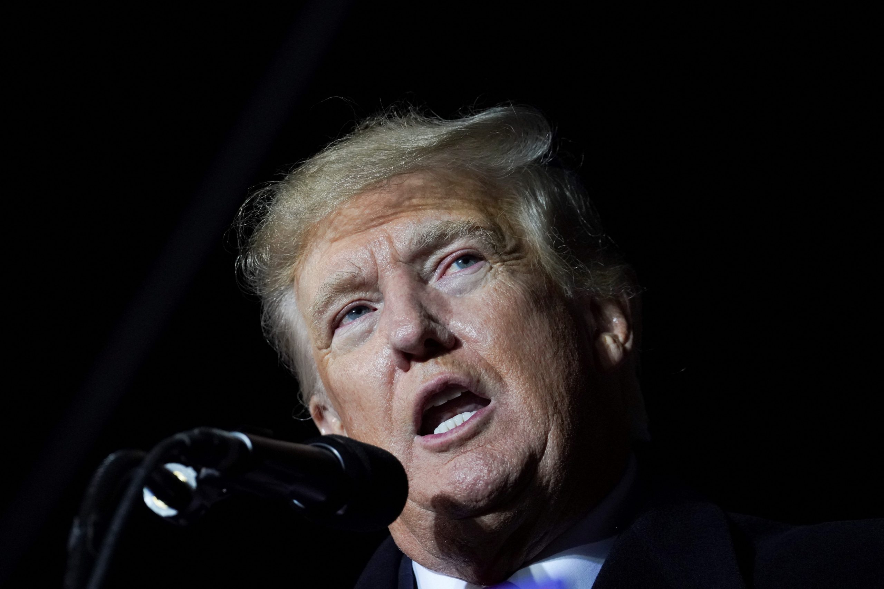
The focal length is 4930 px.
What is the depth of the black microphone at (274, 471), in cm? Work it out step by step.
Edges: (149, 475), (408, 489)
Actual size across the line of sight: about 11.5 cm
Size in the image = sqrt((408 - 149)^2 + (489 - 475)^2) = 259 px
Distance from the camera = focal length * actual size / size in the image = 4930 * 11.5 / 259 = 218.9 cm
